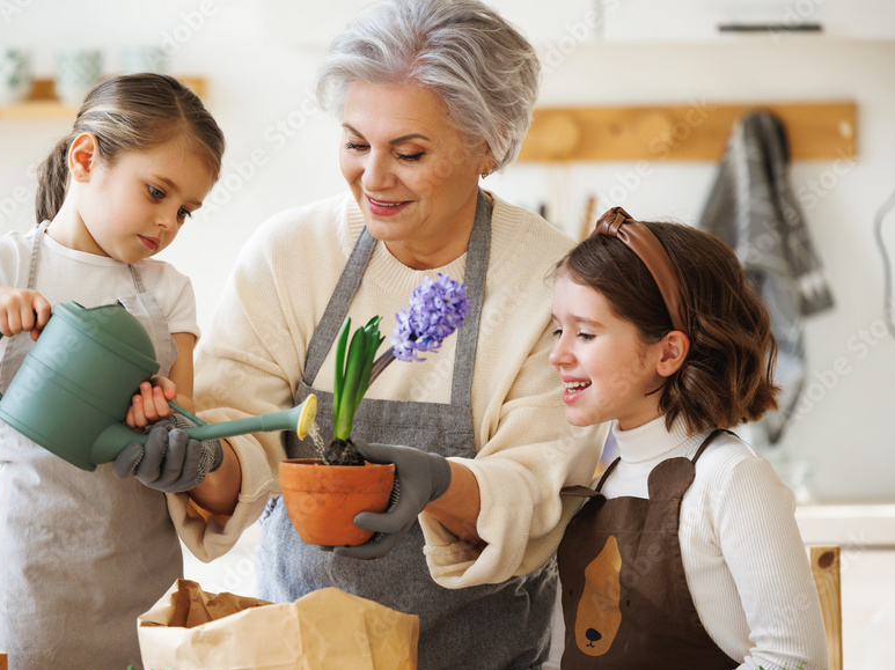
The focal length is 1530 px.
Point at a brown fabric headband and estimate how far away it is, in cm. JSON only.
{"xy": [648, 257], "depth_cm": 168.5}
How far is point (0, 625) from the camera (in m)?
1.707
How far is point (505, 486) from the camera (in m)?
1.664
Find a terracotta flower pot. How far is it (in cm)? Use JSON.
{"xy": [334, 498], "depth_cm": 146.1}
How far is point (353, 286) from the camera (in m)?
1.875
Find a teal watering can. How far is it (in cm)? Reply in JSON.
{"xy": [98, 388], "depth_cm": 151.2}
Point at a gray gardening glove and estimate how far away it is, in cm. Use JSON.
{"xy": [403, 499], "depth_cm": 153.3}
